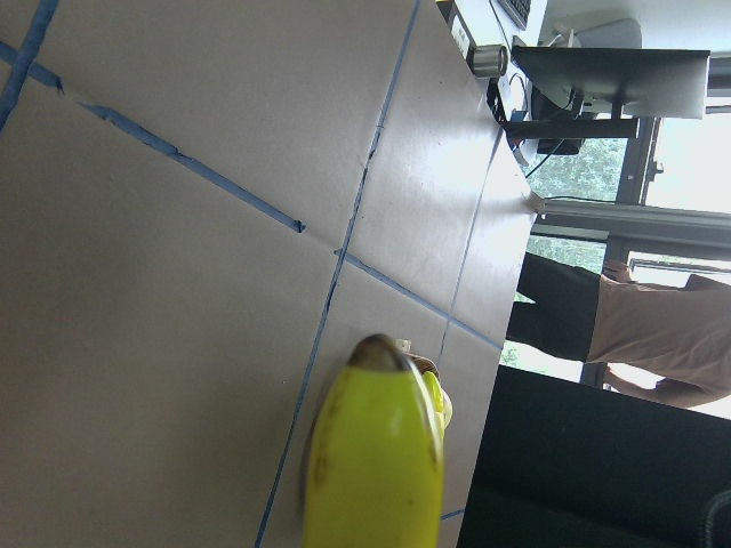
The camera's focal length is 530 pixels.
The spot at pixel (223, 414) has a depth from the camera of fifty-three centimetres.
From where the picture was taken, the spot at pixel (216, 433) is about fifty-two centimetres away.
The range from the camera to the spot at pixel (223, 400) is fifty-two centimetres.
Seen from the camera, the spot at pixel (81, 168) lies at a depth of thirty-seven centimetres.
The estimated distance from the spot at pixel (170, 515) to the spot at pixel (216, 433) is eight centimetres.
